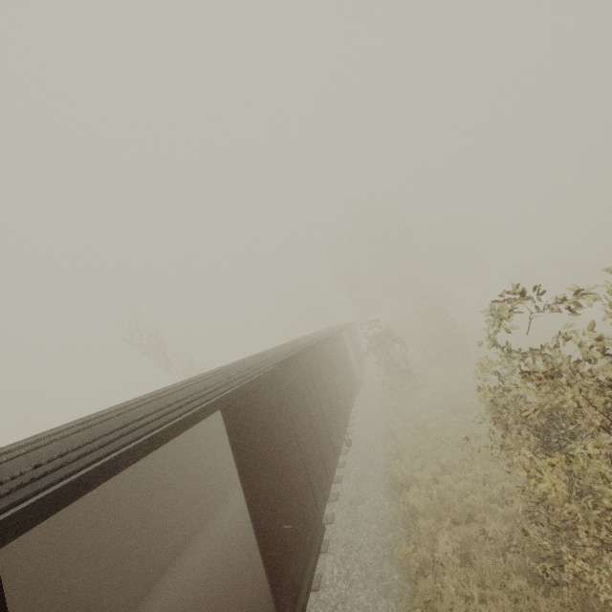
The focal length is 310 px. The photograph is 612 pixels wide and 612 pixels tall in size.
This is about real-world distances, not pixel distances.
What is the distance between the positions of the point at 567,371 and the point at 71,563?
822 cm

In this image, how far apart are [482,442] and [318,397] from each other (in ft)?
19.0

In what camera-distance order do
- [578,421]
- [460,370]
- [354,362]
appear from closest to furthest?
[578,421], [460,370], [354,362]

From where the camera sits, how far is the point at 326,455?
28.3 ft

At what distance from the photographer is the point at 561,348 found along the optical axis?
734 inches

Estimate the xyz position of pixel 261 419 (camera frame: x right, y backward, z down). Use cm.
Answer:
(-81, -561, 208)

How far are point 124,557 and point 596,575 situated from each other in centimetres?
803

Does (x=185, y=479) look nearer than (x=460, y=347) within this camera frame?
Yes

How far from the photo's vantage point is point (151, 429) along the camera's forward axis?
10.5ft

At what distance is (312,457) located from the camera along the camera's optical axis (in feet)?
24.7

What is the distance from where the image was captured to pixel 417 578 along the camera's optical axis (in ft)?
22.1

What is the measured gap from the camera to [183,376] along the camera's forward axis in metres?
24.8

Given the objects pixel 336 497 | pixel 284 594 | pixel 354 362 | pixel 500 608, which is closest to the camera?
pixel 284 594

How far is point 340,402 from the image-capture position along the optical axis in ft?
39.7

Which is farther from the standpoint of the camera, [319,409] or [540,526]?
[319,409]

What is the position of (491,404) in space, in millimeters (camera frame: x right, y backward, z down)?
(3817, -6312, 2042)

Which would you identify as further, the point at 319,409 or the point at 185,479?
the point at 319,409

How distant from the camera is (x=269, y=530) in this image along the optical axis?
4.73 metres

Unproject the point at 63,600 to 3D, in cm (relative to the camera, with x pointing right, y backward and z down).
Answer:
(-383, -484, 465)

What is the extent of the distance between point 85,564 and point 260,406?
12.9ft

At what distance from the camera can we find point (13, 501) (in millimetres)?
2027
